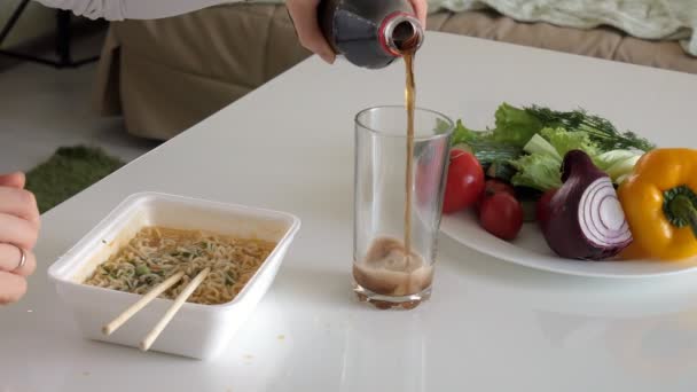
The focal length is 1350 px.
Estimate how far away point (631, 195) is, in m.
1.045
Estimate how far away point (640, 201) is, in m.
1.041
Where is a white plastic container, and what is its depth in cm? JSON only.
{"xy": [190, 316], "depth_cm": 90.1}
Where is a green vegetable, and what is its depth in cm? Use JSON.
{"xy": [590, 127], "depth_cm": 117.5}
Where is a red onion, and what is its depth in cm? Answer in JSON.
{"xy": [586, 213], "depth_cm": 102.4}
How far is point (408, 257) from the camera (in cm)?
99.7
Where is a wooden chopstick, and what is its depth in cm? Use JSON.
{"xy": [141, 303], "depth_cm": 88.5}
